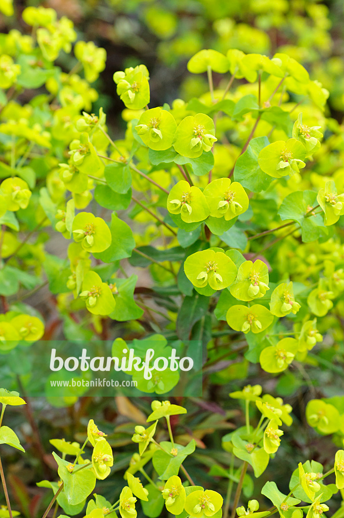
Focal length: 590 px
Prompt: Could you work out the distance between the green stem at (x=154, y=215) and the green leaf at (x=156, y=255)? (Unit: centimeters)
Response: I get 2.0 cm.

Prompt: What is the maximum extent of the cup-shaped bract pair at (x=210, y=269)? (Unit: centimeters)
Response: That's around 2.0 cm.

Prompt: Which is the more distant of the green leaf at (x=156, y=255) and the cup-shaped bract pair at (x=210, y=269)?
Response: Farther: the green leaf

